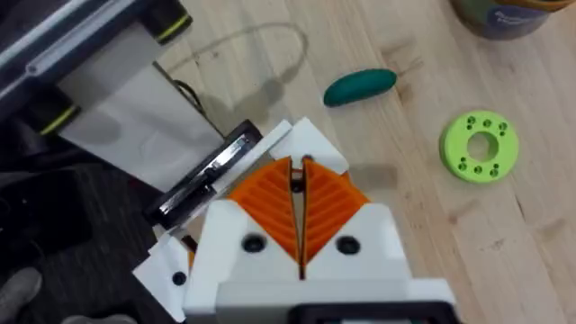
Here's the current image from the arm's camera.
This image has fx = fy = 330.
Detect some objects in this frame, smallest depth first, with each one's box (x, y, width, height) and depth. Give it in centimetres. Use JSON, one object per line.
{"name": "green oval object", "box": [324, 69, 73, 38], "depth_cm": 38.9}
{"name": "green oval object", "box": [440, 111, 79, 73], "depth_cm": 39.2}

